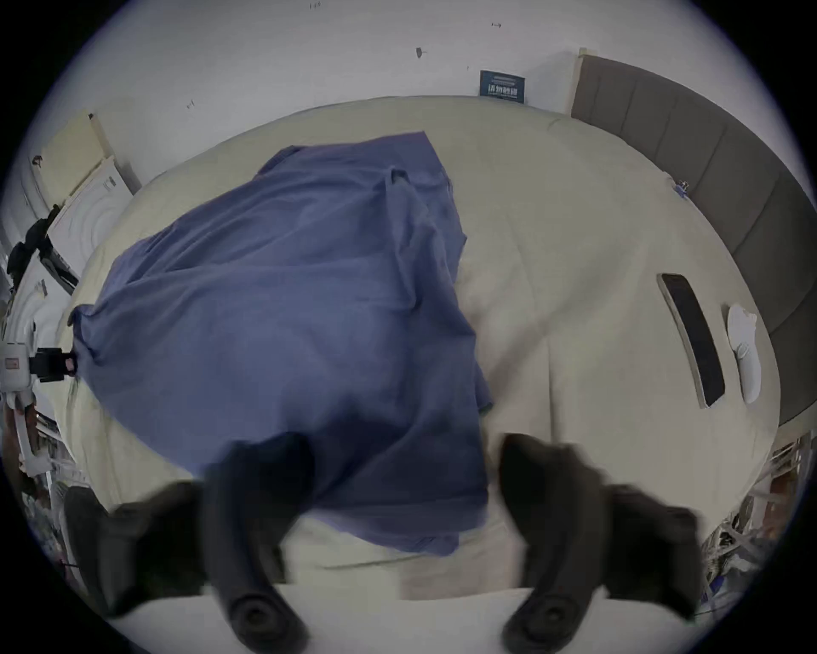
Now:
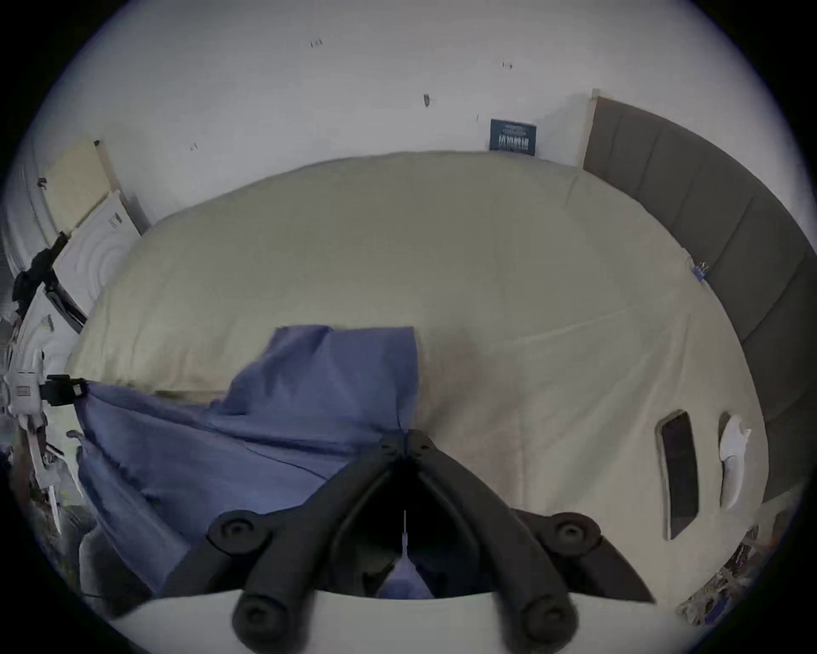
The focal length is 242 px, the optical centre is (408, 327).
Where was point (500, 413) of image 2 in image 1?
[492, 221]
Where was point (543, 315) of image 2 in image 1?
[524, 174]
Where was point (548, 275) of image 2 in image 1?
[528, 156]
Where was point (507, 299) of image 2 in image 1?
[491, 162]
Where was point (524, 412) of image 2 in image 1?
[515, 223]
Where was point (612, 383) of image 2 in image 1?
[598, 224]
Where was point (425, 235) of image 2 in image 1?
[416, 132]
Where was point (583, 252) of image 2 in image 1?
[561, 151]
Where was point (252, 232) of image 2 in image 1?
[253, 152]
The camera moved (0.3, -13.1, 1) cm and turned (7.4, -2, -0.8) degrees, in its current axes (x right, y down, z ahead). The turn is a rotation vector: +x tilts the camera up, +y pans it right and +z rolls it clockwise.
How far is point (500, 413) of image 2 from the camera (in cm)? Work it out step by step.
In image 1: (492, 221)
Lens distortion: too large to triangulate
Depth ≈ 17.6 cm
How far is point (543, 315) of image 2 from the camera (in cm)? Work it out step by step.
In image 1: (524, 174)
Lens distortion: too large to triangulate
Depth ≈ 22.5 cm
